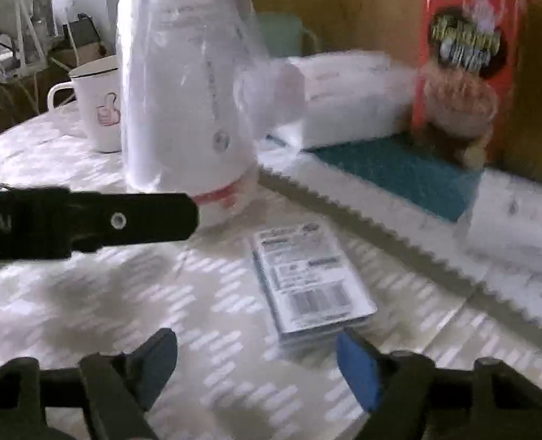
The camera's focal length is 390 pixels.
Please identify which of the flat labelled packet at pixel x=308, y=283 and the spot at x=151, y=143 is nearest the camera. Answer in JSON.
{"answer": "flat labelled packet at pixel x=308, y=283"}
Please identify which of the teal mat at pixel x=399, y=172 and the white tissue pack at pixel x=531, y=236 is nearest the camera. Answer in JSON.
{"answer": "white tissue pack"}
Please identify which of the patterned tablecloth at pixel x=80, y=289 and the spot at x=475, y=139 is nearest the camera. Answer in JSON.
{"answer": "patterned tablecloth at pixel x=80, y=289"}
